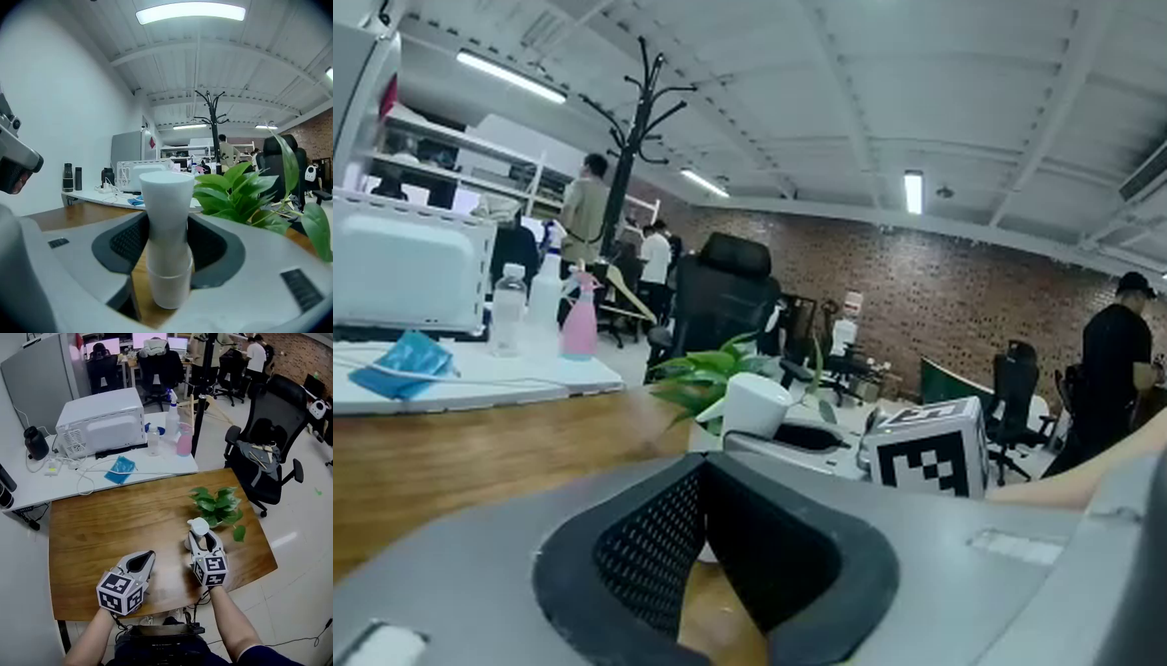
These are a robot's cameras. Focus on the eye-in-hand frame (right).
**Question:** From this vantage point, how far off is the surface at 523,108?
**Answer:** Approximately 2.458 m

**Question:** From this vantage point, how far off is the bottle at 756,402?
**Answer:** Approximately 0.259 m

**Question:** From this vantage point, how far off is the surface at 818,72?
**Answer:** Approximately 1.924 m

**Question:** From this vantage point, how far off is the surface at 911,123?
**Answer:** Approximately 2.281 m

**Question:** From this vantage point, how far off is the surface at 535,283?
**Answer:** Approximately 0.602 m

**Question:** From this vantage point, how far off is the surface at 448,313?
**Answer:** Approximately 0.403 m

